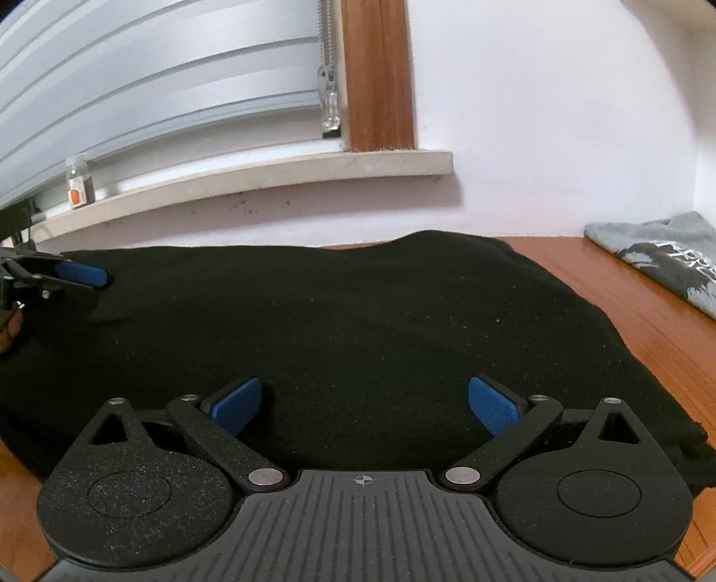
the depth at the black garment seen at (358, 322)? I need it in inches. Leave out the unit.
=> 7
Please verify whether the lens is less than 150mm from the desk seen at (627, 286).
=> no
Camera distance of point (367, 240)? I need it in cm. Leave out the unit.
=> 40
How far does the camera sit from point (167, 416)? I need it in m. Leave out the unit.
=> 0.07
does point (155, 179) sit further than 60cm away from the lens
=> no
